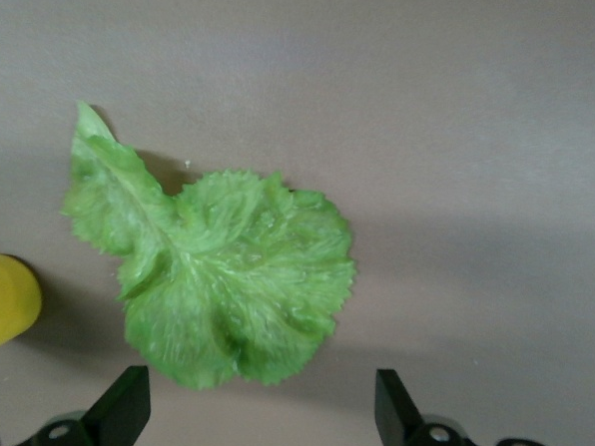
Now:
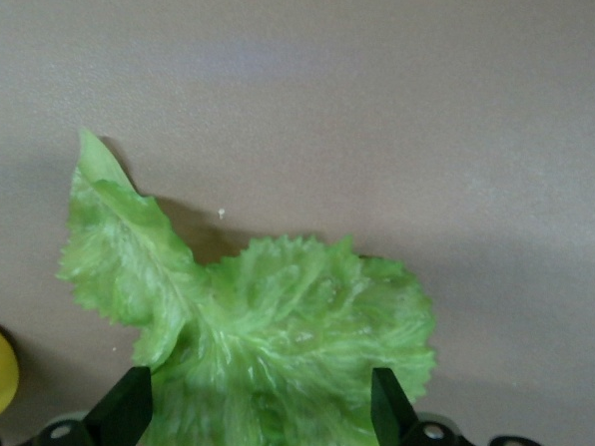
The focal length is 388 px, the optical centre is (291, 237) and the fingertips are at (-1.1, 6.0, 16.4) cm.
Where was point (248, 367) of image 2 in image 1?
[212, 283]
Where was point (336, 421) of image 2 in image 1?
[284, 320]
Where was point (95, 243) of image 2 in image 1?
[90, 189]
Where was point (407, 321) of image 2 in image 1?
[328, 236]
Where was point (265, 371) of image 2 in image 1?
[225, 285]
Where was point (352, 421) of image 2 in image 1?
[297, 320]
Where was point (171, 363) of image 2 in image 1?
[150, 284]
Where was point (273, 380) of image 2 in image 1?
[231, 292]
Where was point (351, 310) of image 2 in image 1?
[286, 232]
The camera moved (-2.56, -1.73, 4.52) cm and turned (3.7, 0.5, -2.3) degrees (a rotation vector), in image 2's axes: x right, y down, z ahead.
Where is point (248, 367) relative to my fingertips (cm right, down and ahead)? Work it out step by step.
Match in image 1: (212, 283)
Lens distortion: small
With the camera's turn undone = (212, 283) rotated by (-3.7, -0.5, 2.3) degrees = (205, 305)
Parallax in y = 305 - 367 = -62 px
Pixels from centre = 305 - 237 = 68 px
Depth = (focal length × move down - pixels from centre × move ahead) / parallax = (388 × (-1.73) - 68 × 4.52) / (-62) = (-671.24 - 307.36) / (-62) = -978.6 / (-62) = 15.8 cm
Right of the camera = (x - centre x) × depth / focal length = (248 - 291) × 15.8 / 388 = -1.8 cm
Down from the camera = (y - centre y) × depth / focal length = (367 - 237) × 15.8 / 388 = 5.3 cm
From the fingertips = (right, down, depth) - fingertips = (-1.8, 5.3, 15.8) - (-1.1, 6.0, 16.4) = (-0.7, -0.7, -0.6) cm
Would the fingertips close on that exact spot? yes
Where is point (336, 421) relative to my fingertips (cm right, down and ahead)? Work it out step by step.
Match in image 1: (284, 320)
Lens distortion: small
With the camera's turn undone = (284, 320) rotated by (-3.7, -0.5, 2.3) degrees = (277, 346)
Parallax in y = 346 - 421 = -75 px
Pixels from centre = 346 - 237 = 109 px
Depth = (focal length × move down - pixels from centre × move ahead) / parallax = (388 × (-1.73) - 109 × 4.52) / (-75) = (-671.24 - 492.68) / (-75) = -1163.92 / (-75) = 15.5 cm
Right of the camera = (x - centre x) × depth / focal length = (336 - 291) × 15.5 / 388 = 1.8 cm
Down from the camera = (y - centre y) × depth / focal length = (421 - 237) × 15.5 / 388 = 7.4 cm
From the fingertips = (right, down, depth) - fingertips = (1.8, 7.4, 15.5) - (-1.1, 6.0, 16.4) = (2.9, 1.4, -0.9) cm
Would the fingertips close on that exact spot? maybe
